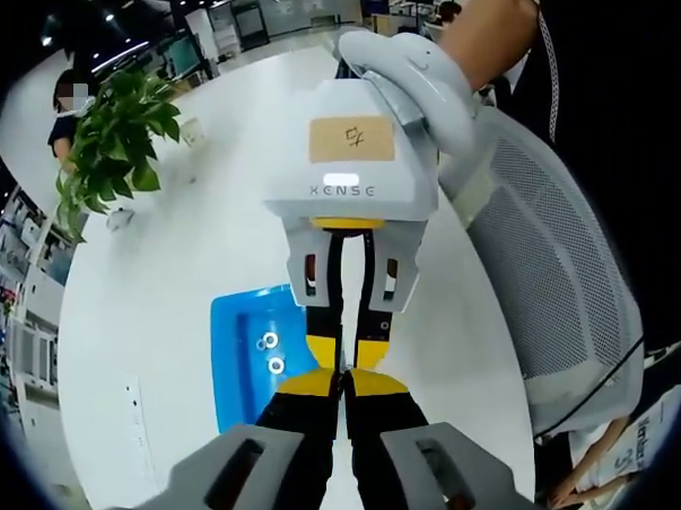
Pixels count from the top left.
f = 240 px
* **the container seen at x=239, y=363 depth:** 257 millimeters
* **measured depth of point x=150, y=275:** 351 millimeters
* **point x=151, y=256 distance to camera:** 373 millimeters
